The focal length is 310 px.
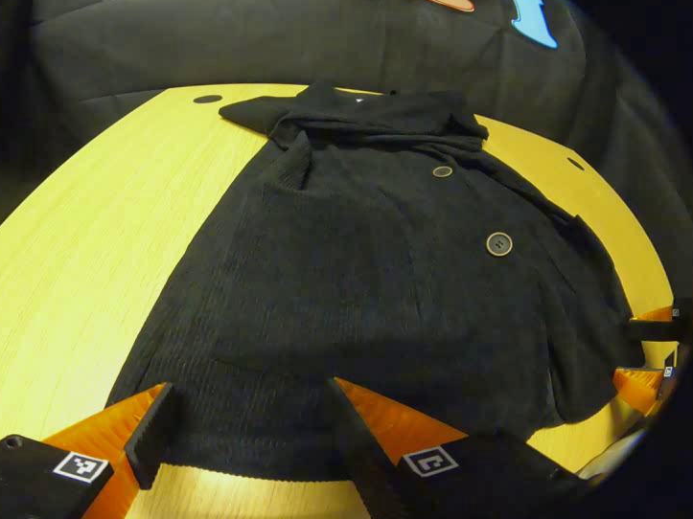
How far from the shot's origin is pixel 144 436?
0.238 ft

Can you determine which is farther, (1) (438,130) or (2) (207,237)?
(1) (438,130)

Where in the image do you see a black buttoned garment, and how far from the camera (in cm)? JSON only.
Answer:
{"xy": [363, 277], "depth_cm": 18.6}

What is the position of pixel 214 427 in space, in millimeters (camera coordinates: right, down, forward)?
(-53, 88, 108)

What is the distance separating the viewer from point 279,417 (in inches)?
4.69

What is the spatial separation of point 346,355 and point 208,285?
0.293ft

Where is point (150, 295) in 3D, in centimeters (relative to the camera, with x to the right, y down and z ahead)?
(-11.4, 2.5, 15.1)

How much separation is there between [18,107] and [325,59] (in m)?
0.729

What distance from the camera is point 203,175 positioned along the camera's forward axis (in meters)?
0.247

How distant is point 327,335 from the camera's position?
0.154 meters

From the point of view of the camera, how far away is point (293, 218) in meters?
0.209

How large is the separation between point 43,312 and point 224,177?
0.653 feet

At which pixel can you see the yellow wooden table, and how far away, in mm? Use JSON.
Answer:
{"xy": [65, 277], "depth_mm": 141}

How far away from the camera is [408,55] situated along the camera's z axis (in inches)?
21.70

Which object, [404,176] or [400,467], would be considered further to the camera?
[404,176]

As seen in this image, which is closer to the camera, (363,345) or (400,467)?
(400,467)

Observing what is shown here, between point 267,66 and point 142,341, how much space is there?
26.51 inches

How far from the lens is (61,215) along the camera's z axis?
7.10 inches

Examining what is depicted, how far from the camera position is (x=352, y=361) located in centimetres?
14.7
